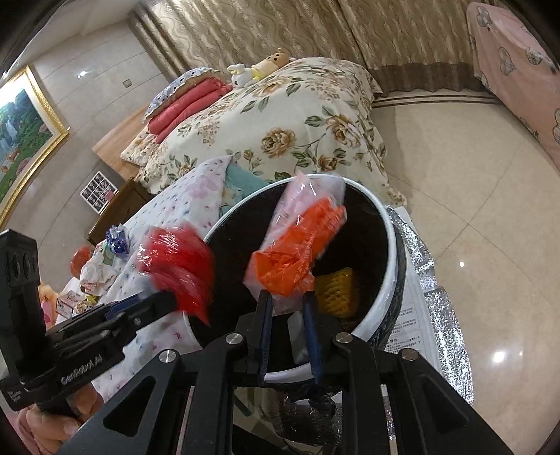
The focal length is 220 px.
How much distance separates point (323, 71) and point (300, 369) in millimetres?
1009

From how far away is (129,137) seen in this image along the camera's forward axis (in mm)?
1402

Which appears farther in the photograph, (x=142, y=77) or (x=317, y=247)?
(x=142, y=77)

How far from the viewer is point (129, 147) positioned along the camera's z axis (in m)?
1.35

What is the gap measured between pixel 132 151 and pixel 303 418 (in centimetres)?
185.2

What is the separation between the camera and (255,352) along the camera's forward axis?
0.07 m

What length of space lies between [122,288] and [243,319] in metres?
0.26

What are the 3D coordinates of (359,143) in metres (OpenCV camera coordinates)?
(0.257, -0.277, 0.645)

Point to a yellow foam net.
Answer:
[337, 291]

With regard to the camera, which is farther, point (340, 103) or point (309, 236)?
point (340, 103)

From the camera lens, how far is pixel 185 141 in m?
1.00

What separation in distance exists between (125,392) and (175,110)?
4.925 ft

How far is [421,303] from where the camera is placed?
0.29m

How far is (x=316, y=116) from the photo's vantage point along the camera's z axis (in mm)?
666

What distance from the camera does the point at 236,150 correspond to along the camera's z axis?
88.7 cm

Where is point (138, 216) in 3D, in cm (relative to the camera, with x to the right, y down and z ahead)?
(-31.0, -2.8, 40.9)

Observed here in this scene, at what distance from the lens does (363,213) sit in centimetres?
18.7

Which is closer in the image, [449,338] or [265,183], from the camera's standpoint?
[449,338]
